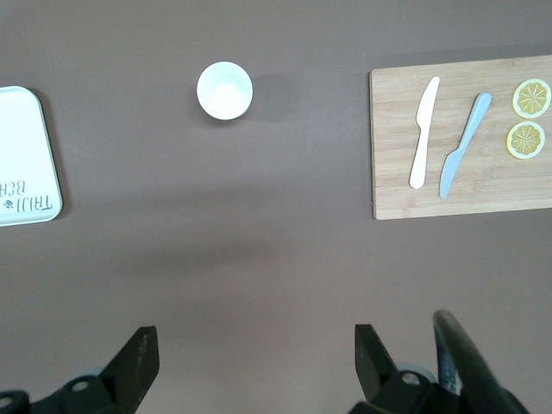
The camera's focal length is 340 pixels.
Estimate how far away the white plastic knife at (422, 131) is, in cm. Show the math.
Physical size: about 16.7 cm
Opposite edges: (414, 188), (430, 81)
Size in pixels = sqrt((430 - 414)^2 + (188 - 81)^2) = 108 px
Depth = focal length * physical size / size in pixels = 340 * 16.7 / 108 = 52.6 cm
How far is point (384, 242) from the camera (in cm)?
56.8
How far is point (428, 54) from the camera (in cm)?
51.8
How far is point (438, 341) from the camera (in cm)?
11.1
